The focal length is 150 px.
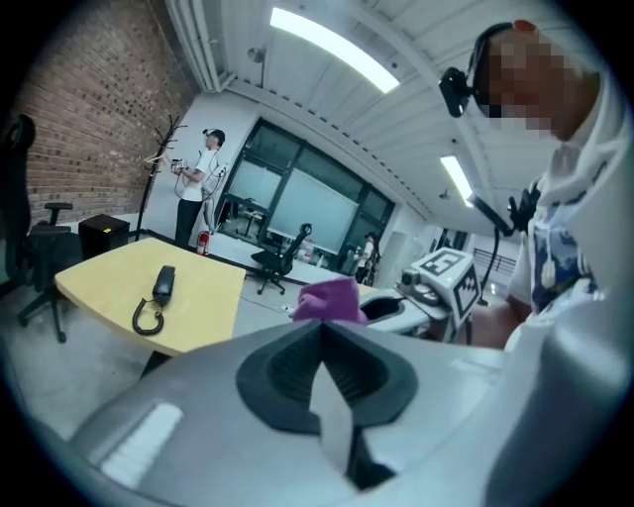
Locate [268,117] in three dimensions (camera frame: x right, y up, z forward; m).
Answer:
(-0.885, 2.297, 2.061)

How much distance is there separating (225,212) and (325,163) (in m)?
2.14

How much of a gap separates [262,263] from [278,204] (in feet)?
3.97

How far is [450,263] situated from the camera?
157 millimetres

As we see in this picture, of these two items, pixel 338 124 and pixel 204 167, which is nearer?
pixel 204 167

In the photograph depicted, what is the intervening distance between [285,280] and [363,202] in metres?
2.35

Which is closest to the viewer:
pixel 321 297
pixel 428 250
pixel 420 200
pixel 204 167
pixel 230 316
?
pixel 321 297

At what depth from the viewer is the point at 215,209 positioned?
2.24 meters

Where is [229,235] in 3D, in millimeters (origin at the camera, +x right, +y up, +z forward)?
(-1657, 231, 2510)

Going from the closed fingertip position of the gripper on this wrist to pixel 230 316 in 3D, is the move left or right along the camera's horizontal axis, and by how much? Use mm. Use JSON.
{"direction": "left", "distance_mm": 302}

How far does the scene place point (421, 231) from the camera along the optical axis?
3.73m

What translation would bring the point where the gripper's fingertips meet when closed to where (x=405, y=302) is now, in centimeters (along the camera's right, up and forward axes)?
(10.4, -1.8, 6.2)

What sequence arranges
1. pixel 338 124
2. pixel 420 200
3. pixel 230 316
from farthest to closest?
1. pixel 420 200
2. pixel 338 124
3. pixel 230 316

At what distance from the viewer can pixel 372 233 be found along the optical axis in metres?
3.04

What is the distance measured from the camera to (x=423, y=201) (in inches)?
126.52

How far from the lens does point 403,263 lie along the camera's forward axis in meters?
3.10

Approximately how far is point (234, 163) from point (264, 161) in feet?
1.77

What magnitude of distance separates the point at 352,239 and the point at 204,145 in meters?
3.35

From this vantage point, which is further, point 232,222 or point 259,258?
point 232,222

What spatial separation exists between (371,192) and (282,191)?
6.688 feet

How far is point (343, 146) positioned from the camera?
2.37 meters

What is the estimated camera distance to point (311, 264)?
10.074 feet

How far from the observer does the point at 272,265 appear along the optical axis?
202.8 cm

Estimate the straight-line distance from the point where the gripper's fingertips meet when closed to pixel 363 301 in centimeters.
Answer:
10.9

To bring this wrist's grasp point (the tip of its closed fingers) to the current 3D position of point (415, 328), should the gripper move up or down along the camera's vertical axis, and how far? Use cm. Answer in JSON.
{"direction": "down", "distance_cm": 3.7}

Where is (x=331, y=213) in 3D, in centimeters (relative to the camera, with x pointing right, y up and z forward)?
(25.0, 71.5, 305.2)

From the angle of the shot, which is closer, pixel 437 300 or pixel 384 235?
pixel 437 300
